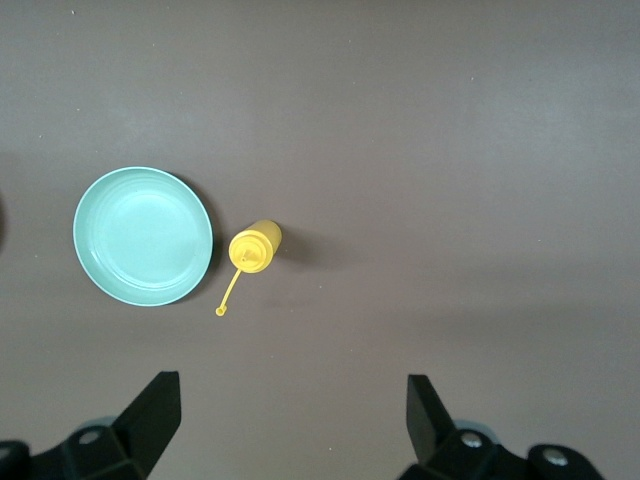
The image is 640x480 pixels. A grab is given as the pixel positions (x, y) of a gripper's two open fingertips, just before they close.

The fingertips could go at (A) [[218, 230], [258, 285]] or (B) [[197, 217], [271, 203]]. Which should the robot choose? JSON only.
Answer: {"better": "A", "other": "misses"}

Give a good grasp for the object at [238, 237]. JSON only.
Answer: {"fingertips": [[224, 238], [270, 274]]}

